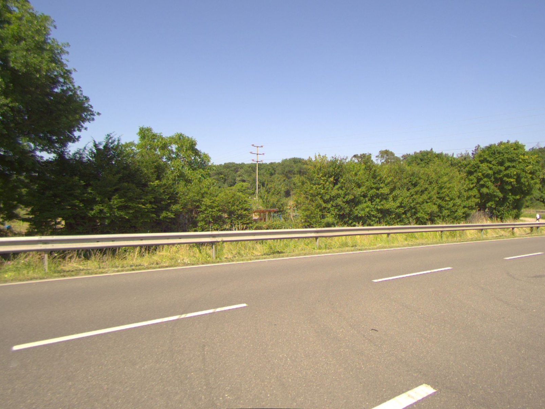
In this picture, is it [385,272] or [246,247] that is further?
[246,247]

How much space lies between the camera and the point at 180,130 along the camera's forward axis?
2496 centimetres

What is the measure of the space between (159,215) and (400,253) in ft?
40.2

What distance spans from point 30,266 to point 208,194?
478 inches

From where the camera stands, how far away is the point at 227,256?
9.59 metres

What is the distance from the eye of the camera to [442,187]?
104 ft

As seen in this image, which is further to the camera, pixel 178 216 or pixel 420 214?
pixel 420 214

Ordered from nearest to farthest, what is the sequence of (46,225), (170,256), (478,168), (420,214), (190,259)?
(190,259), (170,256), (46,225), (420,214), (478,168)

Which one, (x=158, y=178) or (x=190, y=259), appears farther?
(x=158, y=178)

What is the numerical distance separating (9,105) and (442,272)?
52.3 ft

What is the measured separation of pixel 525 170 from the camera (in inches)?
1574

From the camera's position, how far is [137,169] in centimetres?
1818

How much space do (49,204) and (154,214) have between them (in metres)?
4.67

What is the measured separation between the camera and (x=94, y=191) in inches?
620

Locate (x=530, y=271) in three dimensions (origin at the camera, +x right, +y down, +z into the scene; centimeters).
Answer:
(615, 153, 807)

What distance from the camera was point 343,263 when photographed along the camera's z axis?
8.45m

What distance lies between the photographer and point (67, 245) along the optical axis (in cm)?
736

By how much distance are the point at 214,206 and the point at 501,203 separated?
121 ft

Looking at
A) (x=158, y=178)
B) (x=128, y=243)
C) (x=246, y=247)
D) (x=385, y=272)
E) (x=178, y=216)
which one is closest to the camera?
(x=385, y=272)

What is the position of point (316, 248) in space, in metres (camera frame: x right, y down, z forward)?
(1.47, 1.41, 11.23)

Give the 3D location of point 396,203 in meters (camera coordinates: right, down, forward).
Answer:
(10.72, -0.08, 29.09)

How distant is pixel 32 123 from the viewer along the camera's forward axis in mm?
13614

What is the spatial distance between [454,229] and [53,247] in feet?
65.8
